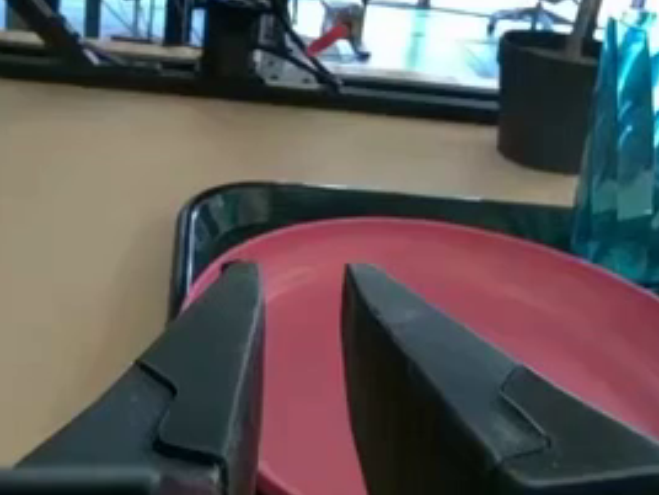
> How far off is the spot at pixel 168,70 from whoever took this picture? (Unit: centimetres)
79.4 centimetres
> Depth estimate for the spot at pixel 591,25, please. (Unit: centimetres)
67.1 centimetres
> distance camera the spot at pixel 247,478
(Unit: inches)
2.8 inches
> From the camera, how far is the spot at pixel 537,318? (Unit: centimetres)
44.8 centimetres
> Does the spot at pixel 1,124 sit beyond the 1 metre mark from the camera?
No
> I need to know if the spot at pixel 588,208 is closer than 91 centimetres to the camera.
Yes
